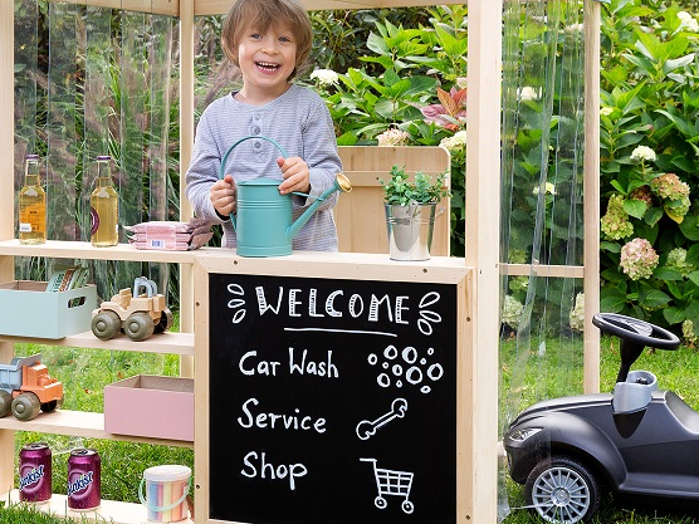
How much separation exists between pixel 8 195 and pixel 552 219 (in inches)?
72.9

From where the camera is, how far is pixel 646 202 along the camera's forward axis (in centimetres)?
585

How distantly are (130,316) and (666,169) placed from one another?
3.30 metres

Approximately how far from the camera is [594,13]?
163 inches

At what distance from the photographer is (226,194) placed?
3.59 m

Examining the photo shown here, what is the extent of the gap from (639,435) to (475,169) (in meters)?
1.01

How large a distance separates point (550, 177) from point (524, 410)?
80 centimetres

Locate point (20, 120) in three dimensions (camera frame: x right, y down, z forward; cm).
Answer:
(-114, -50, 400)

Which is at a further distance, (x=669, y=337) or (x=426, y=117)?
(x=426, y=117)

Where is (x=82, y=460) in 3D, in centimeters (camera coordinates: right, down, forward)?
(-86, 64, 374)

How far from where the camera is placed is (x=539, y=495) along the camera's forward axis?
358cm

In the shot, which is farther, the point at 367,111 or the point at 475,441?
the point at 367,111

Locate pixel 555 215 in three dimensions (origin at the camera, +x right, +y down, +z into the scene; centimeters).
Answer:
(72, -16, 392)

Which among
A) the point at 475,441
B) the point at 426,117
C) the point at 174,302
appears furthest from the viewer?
the point at 174,302

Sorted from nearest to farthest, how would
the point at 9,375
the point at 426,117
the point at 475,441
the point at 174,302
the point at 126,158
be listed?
the point at 475,441, the point at 9,375, the point at 126,158, the point at 426,117, the point at 174,302

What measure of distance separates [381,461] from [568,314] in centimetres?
106

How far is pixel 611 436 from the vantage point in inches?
138

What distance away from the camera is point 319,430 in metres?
3.41

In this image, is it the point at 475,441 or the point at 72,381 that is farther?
the point at 72,381

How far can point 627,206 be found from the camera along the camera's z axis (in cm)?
579

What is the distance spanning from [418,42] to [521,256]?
10.0 ft

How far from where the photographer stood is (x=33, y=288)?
4.02 metres

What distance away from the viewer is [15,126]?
3979mm
